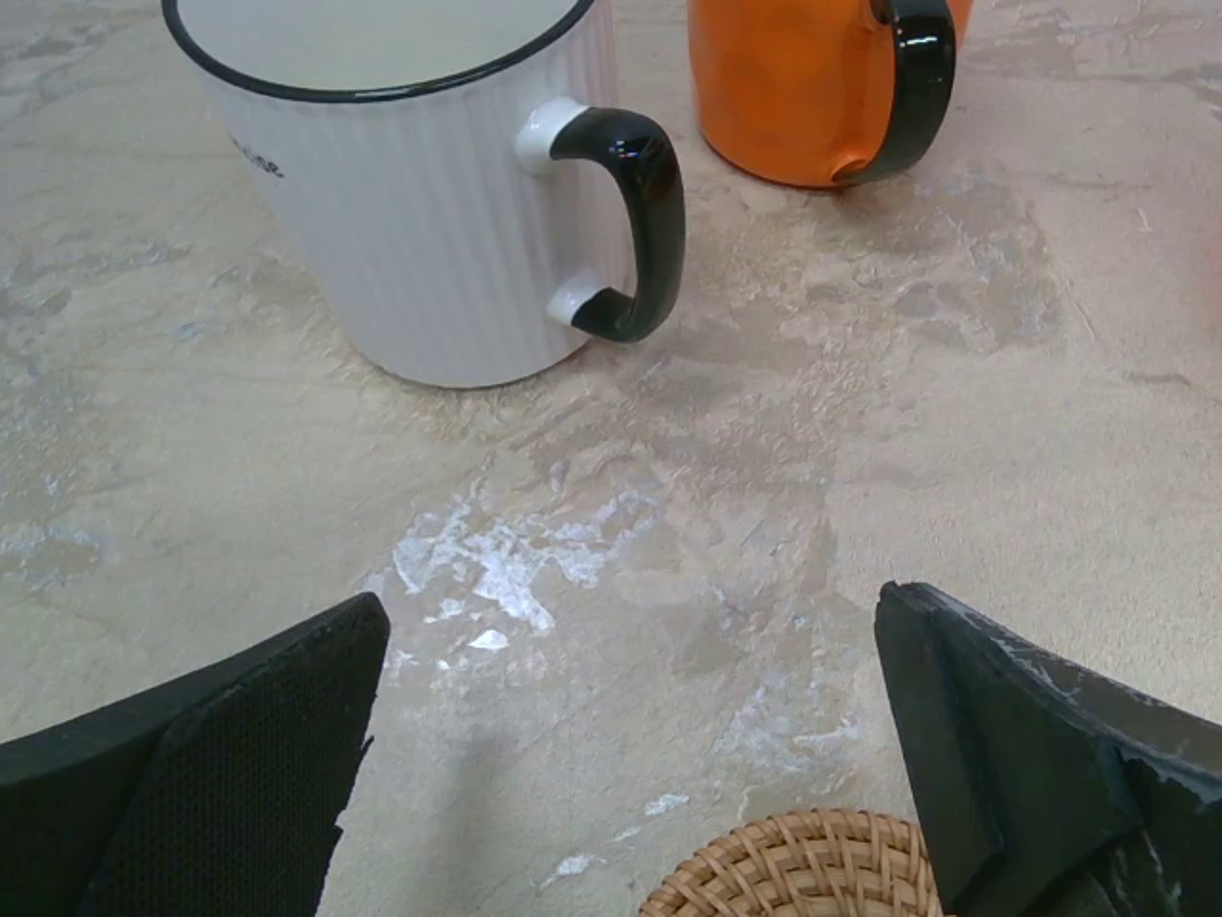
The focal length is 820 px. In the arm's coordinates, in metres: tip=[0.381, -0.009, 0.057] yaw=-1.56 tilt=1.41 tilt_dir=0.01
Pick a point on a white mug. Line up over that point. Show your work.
White mug: at (413, 109)
Where the gripper would land: (654, 685)
Offset right in the image ≈ -0.040 m
Offset up in the image ≈ 0.073 m
Image right, in the arm's axes = (cos(yaw), sin(yaw)) = (cos(-1.56), sin(-1.56)) = (0.011, -1.000)
Image up, in the arm's axes = (-sin(yaw), cos(yaw)) = (1.000, 0.011)
Move = offset right × image right + offset up × image up = -0.040 × (0.011, -1.000) + 0.073 × (1.000, 0.011) = (0.073, 0.041) m
Goal = tip + move = (0.381, -0.009) + (0.073, 0.041) = (0.454, 0.032) m
Length of the move = √(0.073² + 0.041²) = 0.084 m
Lined up before moving (within 0.02 m)? 0.084 ≥ 0.02, so no
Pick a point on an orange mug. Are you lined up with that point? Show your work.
Orange mug: at (823, 75)
Where the gripper would land: (654, 685)
Offset right in the image ≈ 0.047 m
Offset up in the image ≈ 0.155 m
Image right, in the arm's axes = (cos(yaw), sin(yaw)) = (cos(-1.56), sin(-1.56)) = (0.011, -1.000)
Image up, in the arm's axes = (-sin(yaw), cos(yaw)) = (1.000, 0.011)
Move = offset right × image right + offset up × image up = 0.047 × (0.011, -1.000) + 0.155 × (1.000, 0.011) = (0.156, -0.045) m
Goal = tip + move = (0.381, -0.009) + (0.156, -0.045) = (0.537, -0.054) m
Length of the move = √(0.156² + (-0.045)²) = 0.162 m
Lined up (within 0.02 m)? 0.162 ≥ 0.02, so no
